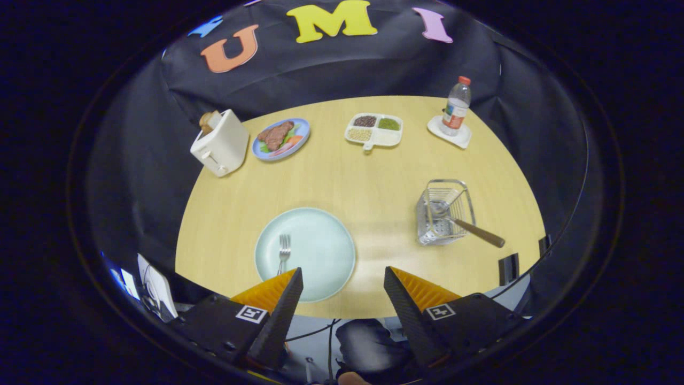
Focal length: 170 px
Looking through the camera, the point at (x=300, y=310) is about 9.5in away.
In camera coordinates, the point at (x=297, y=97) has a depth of 27.0in.
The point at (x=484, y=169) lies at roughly 13.8in from the camera.
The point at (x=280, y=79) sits 22.5in from the camera.
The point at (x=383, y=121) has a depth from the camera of 19.0in.
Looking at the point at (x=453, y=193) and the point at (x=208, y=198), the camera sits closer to the point at (x=453, y=193).
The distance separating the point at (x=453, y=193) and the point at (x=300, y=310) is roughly 15.0in.
